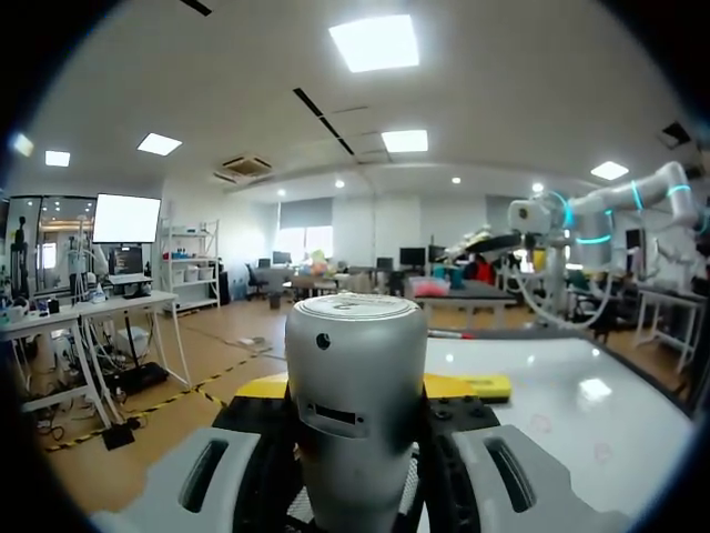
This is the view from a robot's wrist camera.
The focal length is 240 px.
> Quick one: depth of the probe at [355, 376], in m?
0.07 m
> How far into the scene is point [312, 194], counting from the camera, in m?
5.25 m
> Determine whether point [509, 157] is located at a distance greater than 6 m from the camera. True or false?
False
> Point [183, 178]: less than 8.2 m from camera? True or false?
True
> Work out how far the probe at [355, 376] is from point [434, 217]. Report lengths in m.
5.32 m
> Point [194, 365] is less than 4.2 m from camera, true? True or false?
True
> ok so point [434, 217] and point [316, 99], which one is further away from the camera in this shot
Point [434, 217]
